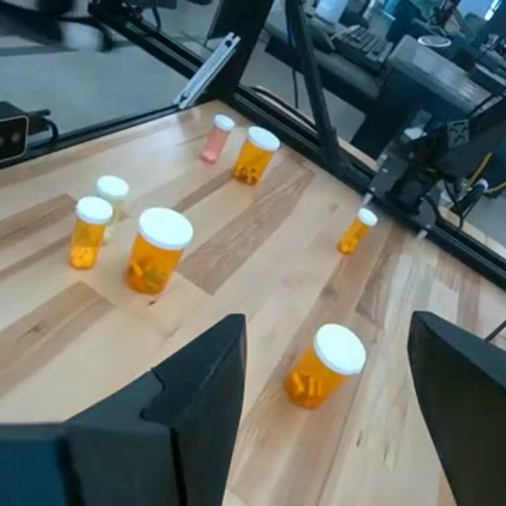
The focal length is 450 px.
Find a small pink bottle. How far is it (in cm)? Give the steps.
Position in the image: (222, 124)
Edge pixels: (205, 160), (226, 117)
Span in pixels = sqrt((226 - 205)^2 + (160 - 117)^2) = 48 px
Physical span ≈ 6.4 cm
Depth = focal length * physical span / span in pixels = 450 * 6.4 / 48 = 60.0 cm
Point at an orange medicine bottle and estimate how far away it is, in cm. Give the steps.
Position in the image: (332, 359)
Edge pixels: (301, 405), (351, 333)
Span in pixels = sqrt((351 - 301)^2 + (405 - 333)^2) = 88 px
Physical span ≈ 7.6 cm
Depth = focal length * physical span / span in pixels = 450 * 7.6 / 88 = 38.9 cm
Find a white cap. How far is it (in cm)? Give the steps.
Position in the image: (163, 225)
Edge pixels: (141, 216), (190, 241)
Span in pixels = sqrt((190 - 141)^2 + (241 - 216)^2) = 55 px
Physical span ≈ 4.5 cm
Depth = focal length * physical span / span in pixels = 450 * 4.5 / 55 = 36.8 cm
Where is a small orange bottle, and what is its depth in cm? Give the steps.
Position in the image: (367, 219)
Edge pixels: (344, 253), (370, 213)
Span in pixels = sqrt((370 - 344)^2 + (253 - 213)^2) = 48 px
Physical span ≈ 6.4 cm
Depth = focal length * physical span / span in pixels = 450 * 6.4 / 48 = 60.0 cm
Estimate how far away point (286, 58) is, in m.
1.01
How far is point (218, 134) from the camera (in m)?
0.60
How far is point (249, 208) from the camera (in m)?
0.58
